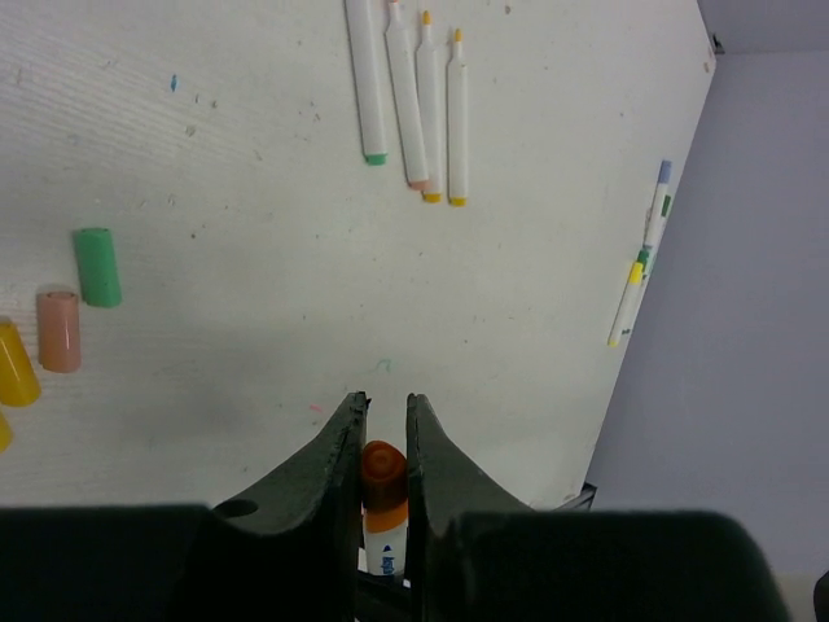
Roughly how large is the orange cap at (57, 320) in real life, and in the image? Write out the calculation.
Real size ≈ 3.2 cm
Edge pixels: (57, 291), (59, 372)
Size in the image = √((59 - 57)² + (372 - 291)²) = 81 px
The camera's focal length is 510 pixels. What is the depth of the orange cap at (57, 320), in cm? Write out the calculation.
Distance = focal length · real size / size in the image = 510 · 3.2 / 81 = 20.1 cm
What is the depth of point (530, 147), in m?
0.420
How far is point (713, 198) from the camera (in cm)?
76.7
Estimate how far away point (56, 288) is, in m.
0.194
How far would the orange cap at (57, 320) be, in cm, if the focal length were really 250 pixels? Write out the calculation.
Distance = focal length · real size / size in the image = 250 · 3.2 / 81 = 9.9 cm
